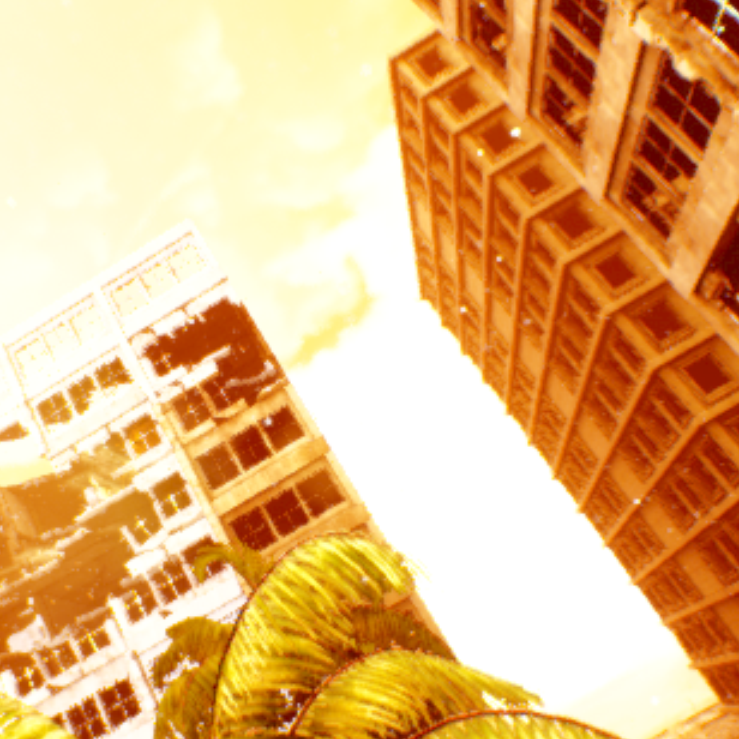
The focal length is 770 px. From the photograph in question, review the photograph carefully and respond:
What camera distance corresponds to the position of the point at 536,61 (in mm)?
18727

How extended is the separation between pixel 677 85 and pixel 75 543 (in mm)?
24391

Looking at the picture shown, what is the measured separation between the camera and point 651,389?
35694 mm

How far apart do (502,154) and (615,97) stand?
23666 millimetres

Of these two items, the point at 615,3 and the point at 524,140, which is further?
the point at 524,140

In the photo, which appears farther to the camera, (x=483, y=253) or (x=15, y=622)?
(x=483, y=253)

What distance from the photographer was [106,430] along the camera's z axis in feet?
98.6

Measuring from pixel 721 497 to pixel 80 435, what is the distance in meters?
27.6

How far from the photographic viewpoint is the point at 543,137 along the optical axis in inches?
788

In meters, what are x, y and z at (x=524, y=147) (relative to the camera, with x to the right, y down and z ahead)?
(6.88, -10.16, 39.25)

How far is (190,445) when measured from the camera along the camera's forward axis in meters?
29.3

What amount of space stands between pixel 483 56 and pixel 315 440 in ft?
45.4

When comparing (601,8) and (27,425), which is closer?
(601,8)

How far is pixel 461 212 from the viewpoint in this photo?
151 feet

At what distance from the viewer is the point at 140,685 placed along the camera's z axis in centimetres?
2540

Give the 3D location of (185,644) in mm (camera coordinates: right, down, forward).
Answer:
(-3660, 5456, 14260)

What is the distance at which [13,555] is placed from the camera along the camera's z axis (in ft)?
109

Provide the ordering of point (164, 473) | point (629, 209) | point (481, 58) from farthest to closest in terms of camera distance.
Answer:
point (164, 473) > point (481, 58) > point (629, 209)

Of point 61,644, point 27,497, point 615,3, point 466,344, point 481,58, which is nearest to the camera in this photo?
point 615,3

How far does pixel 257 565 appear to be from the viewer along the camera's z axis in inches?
647

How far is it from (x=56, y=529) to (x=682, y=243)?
30.7m

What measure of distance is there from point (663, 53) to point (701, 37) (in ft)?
2.49

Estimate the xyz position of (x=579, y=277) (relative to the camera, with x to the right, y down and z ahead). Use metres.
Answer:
(8.92, -3.78, 36.45)
